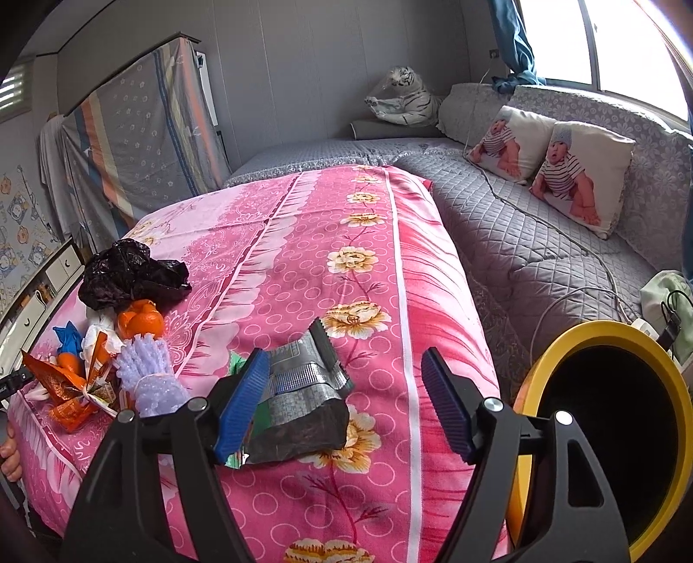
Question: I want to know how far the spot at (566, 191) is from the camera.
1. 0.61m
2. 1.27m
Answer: 1

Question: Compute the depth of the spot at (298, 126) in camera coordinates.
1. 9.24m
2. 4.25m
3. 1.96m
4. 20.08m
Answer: 3

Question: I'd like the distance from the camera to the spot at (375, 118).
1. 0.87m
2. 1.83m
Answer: 2

